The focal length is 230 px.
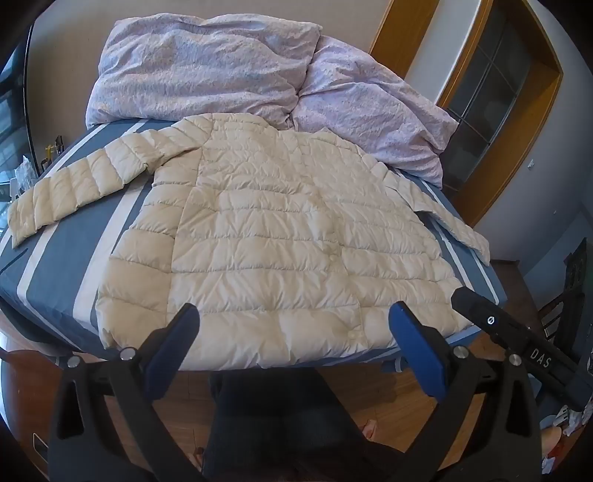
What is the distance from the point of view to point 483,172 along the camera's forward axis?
125.6cm

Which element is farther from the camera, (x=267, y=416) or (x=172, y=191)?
(x=267, y=416)

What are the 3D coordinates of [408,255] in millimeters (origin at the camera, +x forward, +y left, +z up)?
(340, -186, -22)

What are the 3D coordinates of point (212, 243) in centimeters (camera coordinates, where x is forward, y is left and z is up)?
(24.5, 9.4, -0.2)

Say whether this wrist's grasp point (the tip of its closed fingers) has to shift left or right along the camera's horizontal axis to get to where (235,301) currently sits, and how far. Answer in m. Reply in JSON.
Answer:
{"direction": "left", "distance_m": 0.057}

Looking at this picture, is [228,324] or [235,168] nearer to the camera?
[228,324]

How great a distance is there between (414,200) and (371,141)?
24.9 centimetres

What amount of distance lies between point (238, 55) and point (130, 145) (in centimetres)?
35.5

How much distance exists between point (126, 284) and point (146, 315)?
0.133 feet

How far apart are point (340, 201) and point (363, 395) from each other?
85.0 centimetres

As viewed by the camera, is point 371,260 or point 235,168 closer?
point 371,260

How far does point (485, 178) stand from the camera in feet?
4.083

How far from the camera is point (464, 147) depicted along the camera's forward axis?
119.8 centimetres

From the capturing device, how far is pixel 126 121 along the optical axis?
436 mm

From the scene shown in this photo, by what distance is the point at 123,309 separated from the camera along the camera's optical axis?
0.163 meters

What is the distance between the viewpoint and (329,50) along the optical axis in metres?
0.478

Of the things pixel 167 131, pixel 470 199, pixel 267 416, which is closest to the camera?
pixel 267 416

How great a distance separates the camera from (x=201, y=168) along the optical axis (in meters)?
0.329

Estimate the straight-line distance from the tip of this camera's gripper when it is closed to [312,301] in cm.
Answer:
10.4

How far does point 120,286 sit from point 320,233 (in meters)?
0.247

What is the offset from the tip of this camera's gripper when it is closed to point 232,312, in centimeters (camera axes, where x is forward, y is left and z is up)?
(7.0, 5.9, -3.1)

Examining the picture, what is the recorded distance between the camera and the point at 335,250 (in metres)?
0.293

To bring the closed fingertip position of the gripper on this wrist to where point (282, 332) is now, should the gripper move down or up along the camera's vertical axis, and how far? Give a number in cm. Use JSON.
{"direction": "down", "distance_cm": 4.7}

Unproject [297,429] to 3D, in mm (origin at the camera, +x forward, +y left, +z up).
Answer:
(322, -4, -355)

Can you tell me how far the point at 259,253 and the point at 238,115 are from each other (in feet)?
1.359

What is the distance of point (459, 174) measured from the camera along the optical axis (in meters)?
1.396

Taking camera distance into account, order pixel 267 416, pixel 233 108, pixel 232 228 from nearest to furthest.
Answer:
pixel 232 228, pixel 267 416, pixel 233 108
